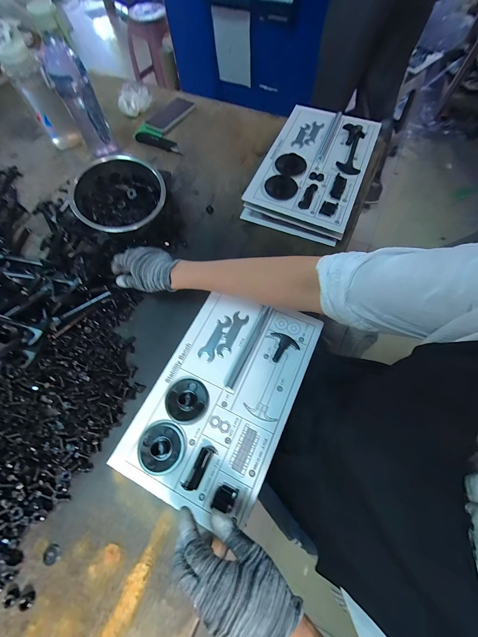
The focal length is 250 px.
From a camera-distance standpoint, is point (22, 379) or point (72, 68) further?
point (72, 68)

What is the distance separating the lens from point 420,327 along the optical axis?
0.267 meters

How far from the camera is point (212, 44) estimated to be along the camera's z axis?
4.383ft

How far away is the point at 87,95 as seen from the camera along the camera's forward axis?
1.863 feet

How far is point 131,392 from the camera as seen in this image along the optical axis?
0.432m

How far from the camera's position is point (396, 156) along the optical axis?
1.805 m

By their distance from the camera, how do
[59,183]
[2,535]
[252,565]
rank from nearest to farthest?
[252,565], [2,535], [59,183]

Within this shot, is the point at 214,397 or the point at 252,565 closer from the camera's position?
the point at 252,565

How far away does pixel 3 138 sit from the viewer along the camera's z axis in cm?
75.0

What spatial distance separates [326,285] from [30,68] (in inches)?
33.94

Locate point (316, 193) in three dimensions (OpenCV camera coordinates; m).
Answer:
(0.173, -0.279, 0.556)

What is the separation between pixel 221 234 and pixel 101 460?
492mm

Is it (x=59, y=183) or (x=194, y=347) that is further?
(x=59, y=183)

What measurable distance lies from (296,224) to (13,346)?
575 mm

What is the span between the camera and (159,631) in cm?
31.4

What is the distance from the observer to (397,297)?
265 mm

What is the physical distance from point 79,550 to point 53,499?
3.13 inches

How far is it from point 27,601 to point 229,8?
2028 millimetres

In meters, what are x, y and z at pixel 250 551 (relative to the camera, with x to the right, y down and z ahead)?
(0.012, 0.248, 0.266)

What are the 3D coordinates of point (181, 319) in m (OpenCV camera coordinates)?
(-0.116, 0.002, 0.501)

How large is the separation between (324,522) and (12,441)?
18.60 inches

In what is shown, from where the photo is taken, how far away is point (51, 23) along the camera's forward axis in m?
0.640

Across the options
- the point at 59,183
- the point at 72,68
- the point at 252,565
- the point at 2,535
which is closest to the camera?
the point at 252,565
